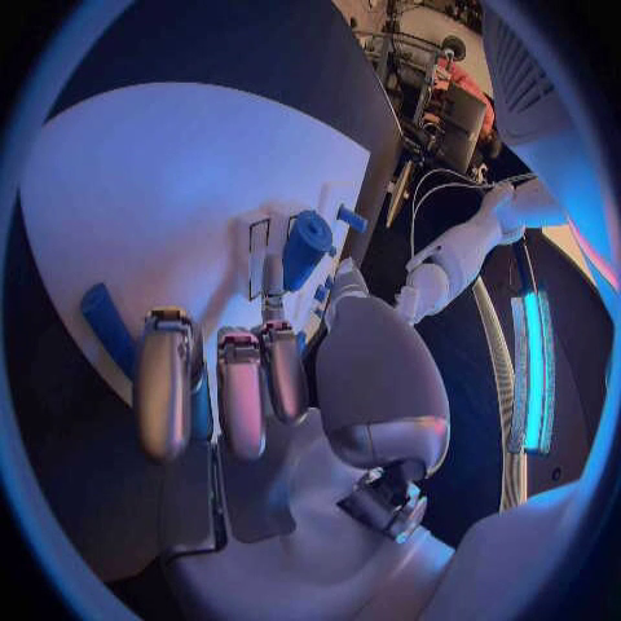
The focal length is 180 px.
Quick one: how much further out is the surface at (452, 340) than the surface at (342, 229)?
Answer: By about 39.5 inches.
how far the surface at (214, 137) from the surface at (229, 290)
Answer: Somewhere around 3.6 inches.
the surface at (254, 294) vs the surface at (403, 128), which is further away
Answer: I'd go with the surface at (403, 128).
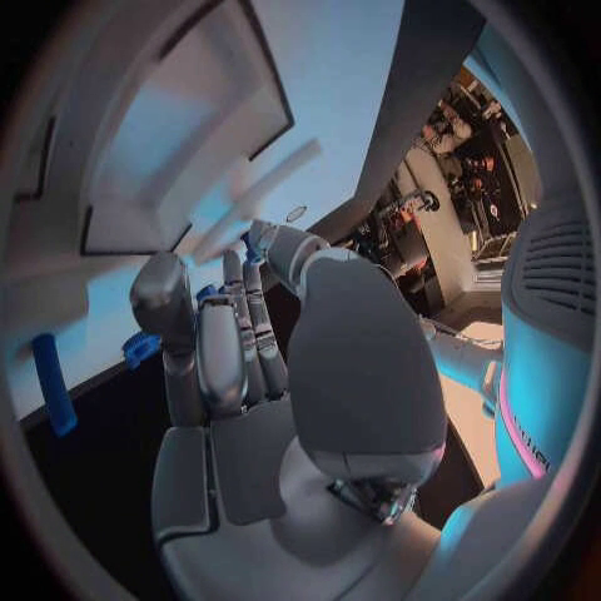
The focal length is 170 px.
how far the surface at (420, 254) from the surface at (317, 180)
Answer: Somewhere around 56.9 inches.
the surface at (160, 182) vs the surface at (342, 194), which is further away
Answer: I'd go with the surface at (342, 194).
